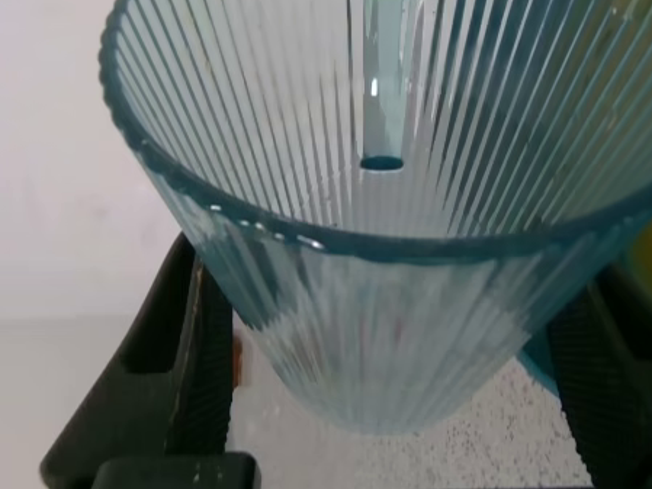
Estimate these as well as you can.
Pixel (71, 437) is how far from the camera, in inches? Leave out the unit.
2.8

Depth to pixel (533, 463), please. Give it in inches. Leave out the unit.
11.0

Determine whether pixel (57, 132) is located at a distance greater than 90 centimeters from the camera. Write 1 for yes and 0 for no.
0

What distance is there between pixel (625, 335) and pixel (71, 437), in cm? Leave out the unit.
9.3

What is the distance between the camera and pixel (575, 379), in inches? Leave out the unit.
3.6

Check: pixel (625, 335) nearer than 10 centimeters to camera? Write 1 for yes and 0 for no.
1

